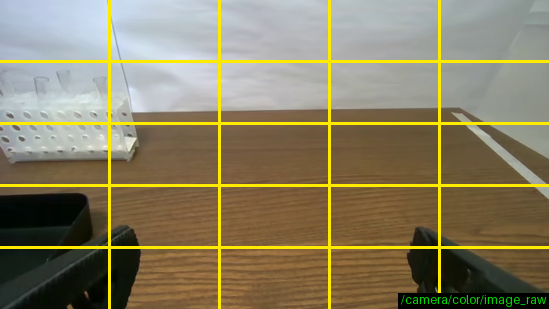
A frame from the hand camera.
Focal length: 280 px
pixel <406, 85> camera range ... 641 millimeters
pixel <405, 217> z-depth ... 359 millimeters
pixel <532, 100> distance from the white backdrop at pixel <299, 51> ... 476 millimeters
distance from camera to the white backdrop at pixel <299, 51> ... 573 millimeters
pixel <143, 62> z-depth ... 549 millimeters
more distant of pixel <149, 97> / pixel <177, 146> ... Pixel <149, 97>
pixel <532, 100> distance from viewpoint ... 557 millimeters
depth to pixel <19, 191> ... 369 millimeters
